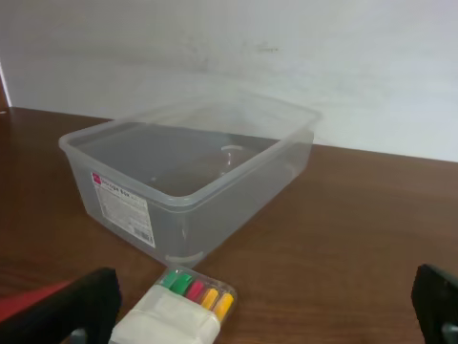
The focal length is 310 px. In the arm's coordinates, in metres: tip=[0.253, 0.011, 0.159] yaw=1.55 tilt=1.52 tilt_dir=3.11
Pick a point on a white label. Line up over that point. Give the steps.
White label: at (122, 204)
Spot straight below the gripper: below the image
Offset right in the image ≈ -0.127 m
Offset up in the image ≈ 0.175 m
Image right, in the arm's axes = (cos(yaw), sin(yaw)) = (cos(1.55), sin(1.55)) = (0.021, 1.000)
Image up, in the arm's axes = (-sin(yaw), cos(yaw)) = (-1.000, 0.021)
Move = offset right * image right + offset up * image up = -0.127 * (0.021, 1.000) + 0.175 * (-1.000, 0.021) = (-0.178, -0.123) m
New position = tip + move = (0.253, 0.011) + (-0.178, -0.123) = (0.075, -0.112) m
Length of the move = sqrt((-0.178)^2 + (-0.123)^2) = 0.216 m
Lined up before the move (within 0.02 m)? 0.216 >= 0.02, so no
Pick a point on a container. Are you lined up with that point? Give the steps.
Container: at (182, 166)
Spot straight below the gripper: below the image
Offset right in the image ≈ -0.118 m
Offset up in the image ≈ 0.370 m
Image right, in the arm's axes = (cos(yaw), sin(yaw)) = (cos(1.55), sin(1.55)) = (0.021, 1.000)
Image up, in the arm's axes = (-sin(yaw), cos(yaw)) = (-1.000, 0.021)
Move = offset right * image right + offset up * image up = -0.118 * (0.021, 1.000) + 0.370 * (-1.000, 0.021) = (-0.372, -0.110) m
New position = tip + move = (0.253, 0.011) + (-0.372, -0.110) = (-0.119, -0.099) m
Length of the move = sqrt((-0.372)^2 + (-0.110)^2) = 0.388 m
Lined up (within 0.02 m)? 0.388 >= 0.02, so no
